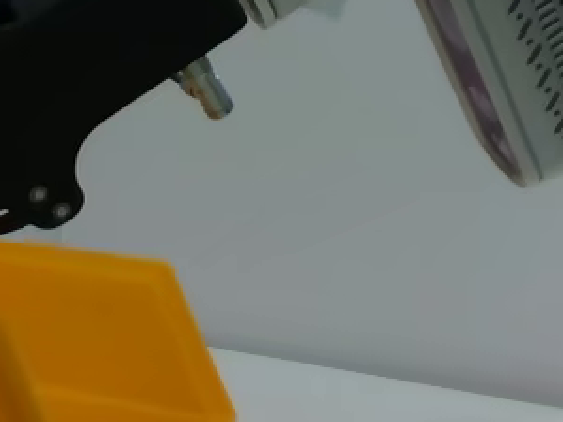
Question: Checking: how far is the surface at (166, 144) from the surface at (518, 211)?
Answer: roughly 10.0 in

Question: From the camera, how far is the surface at (251, 85)?
Answer: roughly 32.6 in

Question: Find out if the surface at (230, 204) is farther than 50 in from the camera
Reply YES or NO.
Answer: NO

Question: i need the depth for the surface at (518, 211)
Answer: roughly 31.2 in

Question: What's the camera's distance to the surface at (266, 162)?
Answer: roughly 32.7 in

Question: What's the depth of the surface at (258, 317) in this frame?
Answer: roughly 33.1 in

Question: What's the distance between the surface at (251, 85) and the surface at (266, 162)?
Answer: roughly 2.2 in

